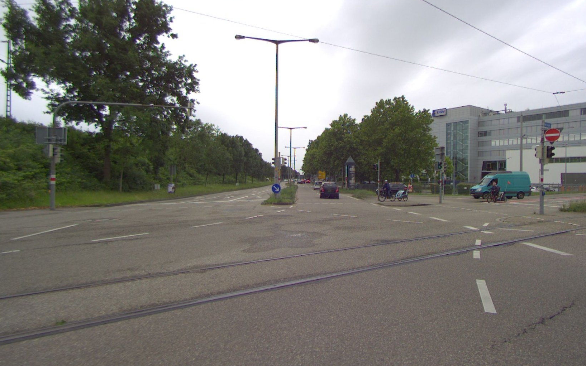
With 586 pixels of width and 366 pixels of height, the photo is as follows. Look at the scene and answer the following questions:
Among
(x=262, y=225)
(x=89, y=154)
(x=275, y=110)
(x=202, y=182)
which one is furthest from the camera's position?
(x=202, y=182)

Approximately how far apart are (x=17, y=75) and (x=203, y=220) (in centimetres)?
2549

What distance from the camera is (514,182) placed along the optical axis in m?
36.1

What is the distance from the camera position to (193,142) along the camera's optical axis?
4692 centimetres

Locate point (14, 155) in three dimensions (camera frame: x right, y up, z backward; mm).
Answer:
(-17438, 1678, -22429)

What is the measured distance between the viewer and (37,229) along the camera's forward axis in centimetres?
1007

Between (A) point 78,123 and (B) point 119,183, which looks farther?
(A) point 78,123

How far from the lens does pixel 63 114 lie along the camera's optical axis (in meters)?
37.5

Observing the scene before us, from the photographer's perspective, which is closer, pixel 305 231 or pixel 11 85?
pixel 305 231

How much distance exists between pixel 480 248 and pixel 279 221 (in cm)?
609

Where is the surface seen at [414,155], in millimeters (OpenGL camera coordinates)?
(19613, 4211, -56620)

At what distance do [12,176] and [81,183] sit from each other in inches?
352

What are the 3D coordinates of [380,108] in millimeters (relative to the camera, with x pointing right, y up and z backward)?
(15266, 12486, -61030)

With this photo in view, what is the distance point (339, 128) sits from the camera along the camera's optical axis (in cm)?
6200

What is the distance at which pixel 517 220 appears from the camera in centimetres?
1160

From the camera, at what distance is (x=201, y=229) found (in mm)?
9836

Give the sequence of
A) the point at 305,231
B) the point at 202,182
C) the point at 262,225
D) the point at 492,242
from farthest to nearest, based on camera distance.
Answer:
the point at 202,182
the point at 262,225
the point at 305,231
the point at 492,242

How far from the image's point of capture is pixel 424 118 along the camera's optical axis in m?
58.3

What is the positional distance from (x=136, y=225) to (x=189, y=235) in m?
2.86

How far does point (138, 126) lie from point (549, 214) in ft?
96.0

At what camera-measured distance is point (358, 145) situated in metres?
58.6

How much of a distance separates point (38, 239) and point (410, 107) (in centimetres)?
6094

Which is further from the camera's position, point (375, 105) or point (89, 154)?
point (375, 105)
